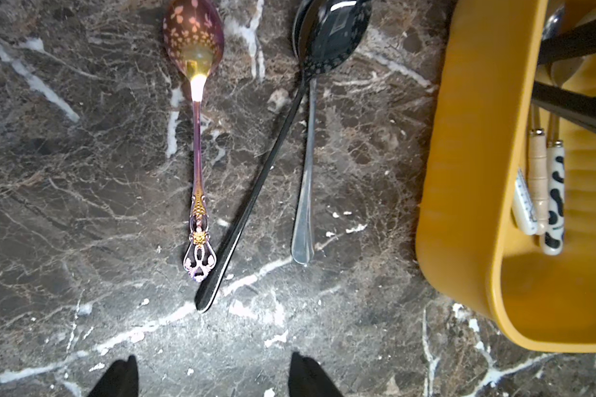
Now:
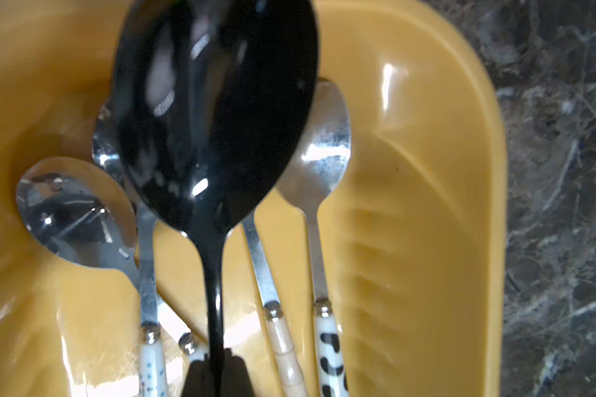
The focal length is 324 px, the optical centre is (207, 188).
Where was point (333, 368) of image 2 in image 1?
[560, 178]
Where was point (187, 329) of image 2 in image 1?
hidden
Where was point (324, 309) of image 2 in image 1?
[558, 143]
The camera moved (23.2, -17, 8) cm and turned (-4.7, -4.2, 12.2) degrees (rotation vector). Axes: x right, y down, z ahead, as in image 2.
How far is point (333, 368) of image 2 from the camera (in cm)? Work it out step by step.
Match in image 1: (560, 178)
Lens distortion: small, but non-square pixels can throw off triangulation
Estimated depth ≈ 15.5 cm
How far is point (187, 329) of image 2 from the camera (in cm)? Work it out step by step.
Match in image 1: hidden, so can't triangulate
Estimated depth ≈ 14.3 cm
